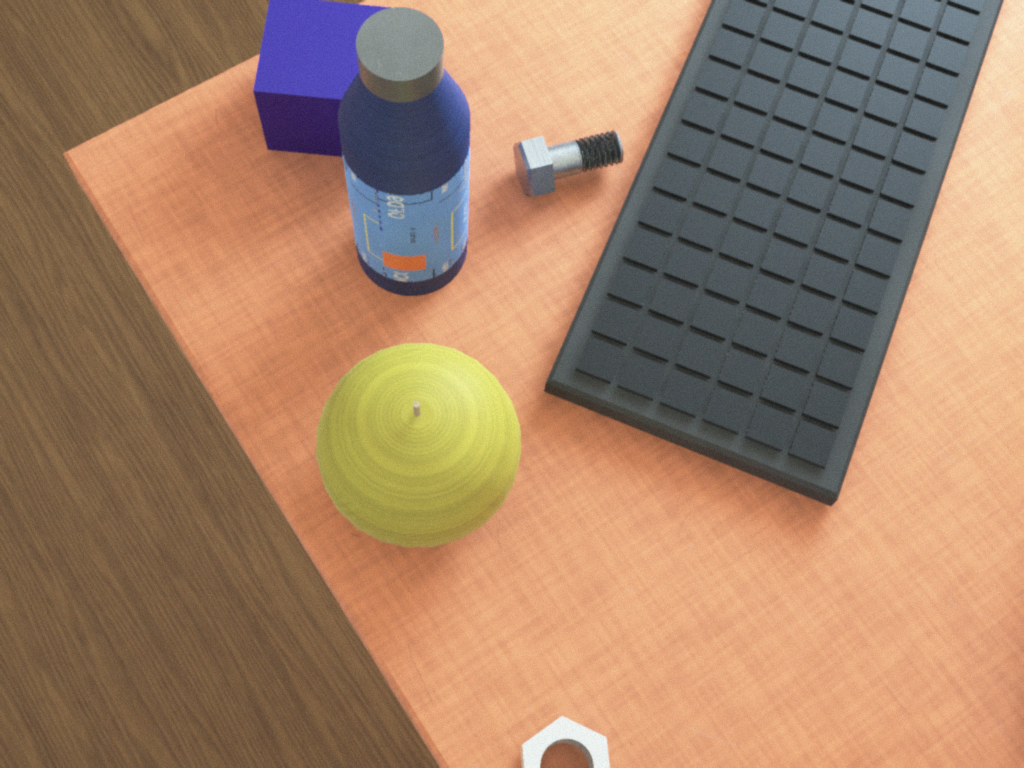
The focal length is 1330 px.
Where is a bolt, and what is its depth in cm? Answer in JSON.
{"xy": [563, 159], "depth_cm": 59.0}
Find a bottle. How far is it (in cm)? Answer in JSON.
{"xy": [406, 155], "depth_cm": 47.9}
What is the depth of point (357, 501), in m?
0.493
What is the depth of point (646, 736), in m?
0.521
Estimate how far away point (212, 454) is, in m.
1.261
